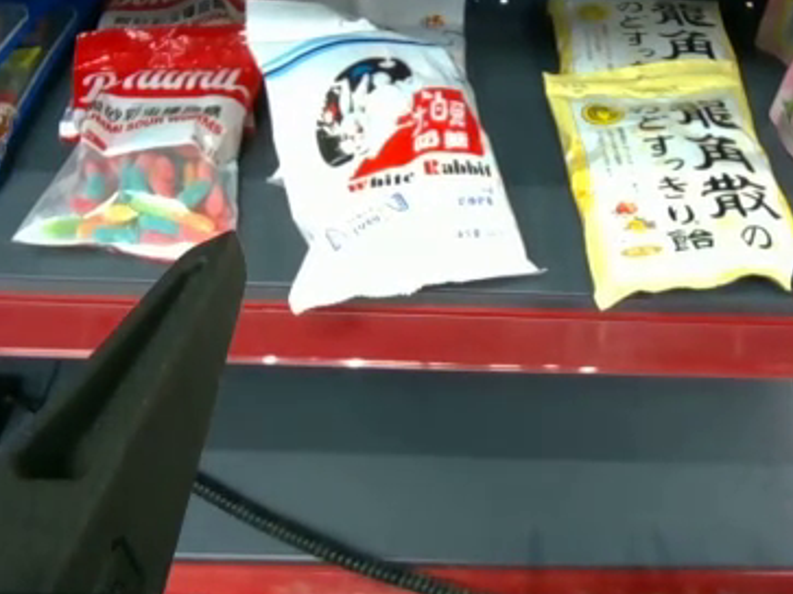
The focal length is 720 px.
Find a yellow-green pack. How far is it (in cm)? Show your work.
Pixel: (678, 195)
Edges: (573, 191), (770, 170)
Size in pixels = sqrt((770 - 573)^2 + (191 - 170)^2) = 198 px
Real size: about 10.3 cm
Distance = focal length * real size / size in pixels = 720 * 10.3 / 198 = 37.5 cm
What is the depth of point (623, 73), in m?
0.418
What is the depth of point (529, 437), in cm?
62.3
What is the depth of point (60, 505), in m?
0.075
